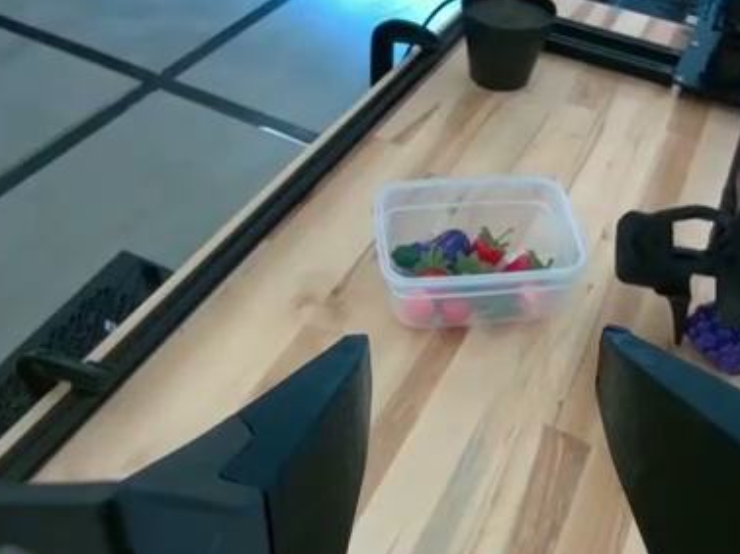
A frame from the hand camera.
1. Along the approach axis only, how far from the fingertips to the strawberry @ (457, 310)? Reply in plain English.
The strawberry @ (457, 310) lies ahead of the gripper tips, along the gripper axis, by 40.0 centimetres.
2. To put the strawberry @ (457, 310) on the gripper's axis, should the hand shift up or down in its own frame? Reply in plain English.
For pointing at the strawberry @ (457, 310), the required vertical shift in the end effector's frame is down.
